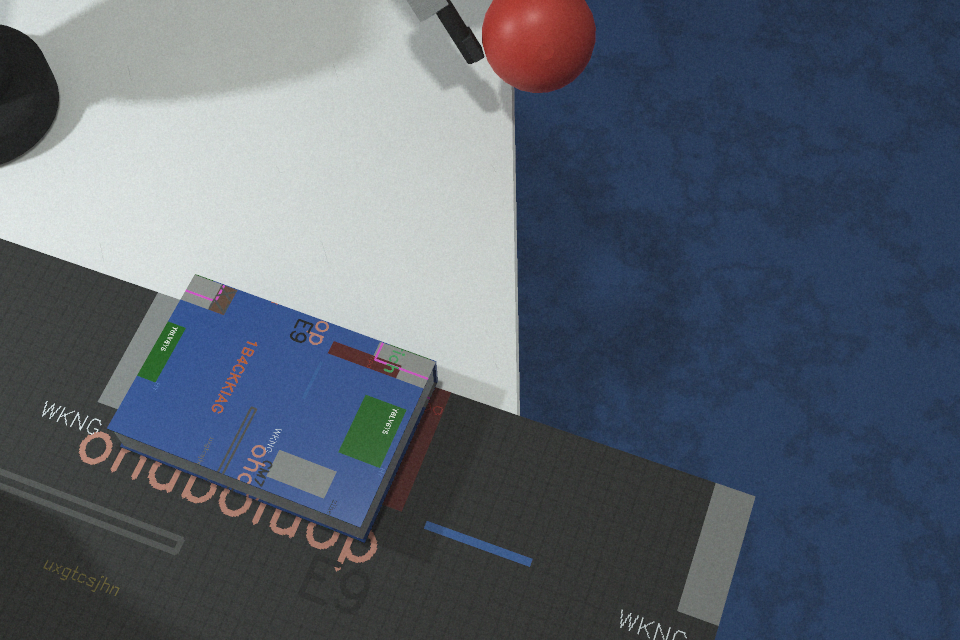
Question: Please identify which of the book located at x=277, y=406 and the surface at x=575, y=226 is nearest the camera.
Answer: book located at x=277, y=406

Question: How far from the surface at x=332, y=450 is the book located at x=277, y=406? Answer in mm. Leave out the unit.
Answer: 47

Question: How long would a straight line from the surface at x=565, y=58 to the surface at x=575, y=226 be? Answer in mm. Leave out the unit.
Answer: 977

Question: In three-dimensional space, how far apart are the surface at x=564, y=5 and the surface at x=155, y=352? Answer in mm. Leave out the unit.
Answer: 349

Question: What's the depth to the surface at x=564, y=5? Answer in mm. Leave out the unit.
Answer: 820

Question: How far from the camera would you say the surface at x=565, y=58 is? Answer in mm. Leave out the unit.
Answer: 828

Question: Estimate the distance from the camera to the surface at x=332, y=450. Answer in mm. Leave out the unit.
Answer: 775

